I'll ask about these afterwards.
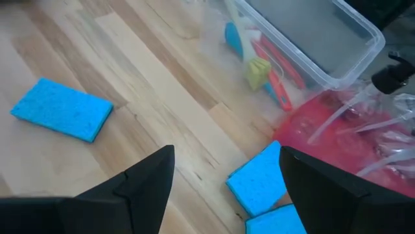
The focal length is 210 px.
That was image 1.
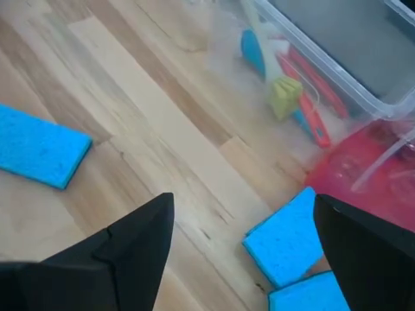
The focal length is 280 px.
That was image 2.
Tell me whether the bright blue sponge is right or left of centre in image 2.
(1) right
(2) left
2
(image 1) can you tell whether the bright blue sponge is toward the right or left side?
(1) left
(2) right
1
